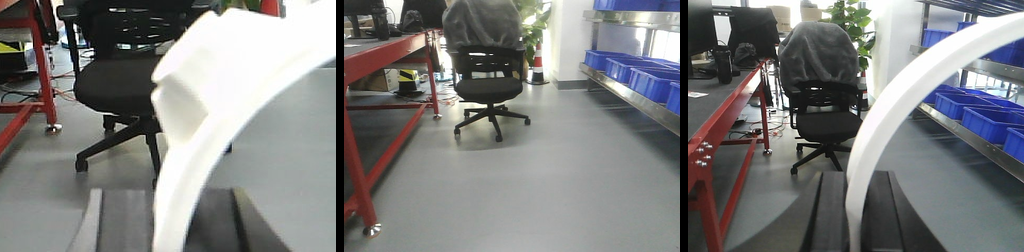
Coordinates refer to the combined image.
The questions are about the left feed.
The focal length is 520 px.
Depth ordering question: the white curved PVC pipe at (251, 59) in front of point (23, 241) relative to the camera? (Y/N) Y
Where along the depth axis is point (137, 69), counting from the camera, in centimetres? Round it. It's about 210 centimetres away.
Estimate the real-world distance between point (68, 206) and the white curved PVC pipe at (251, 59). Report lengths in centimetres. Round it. Estimated: 195 centimetres.
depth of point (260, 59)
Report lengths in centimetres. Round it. Approximately 9 centimetres.
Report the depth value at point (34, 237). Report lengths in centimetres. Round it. Close to 183 centimetres.
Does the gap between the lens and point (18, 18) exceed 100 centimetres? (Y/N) Y
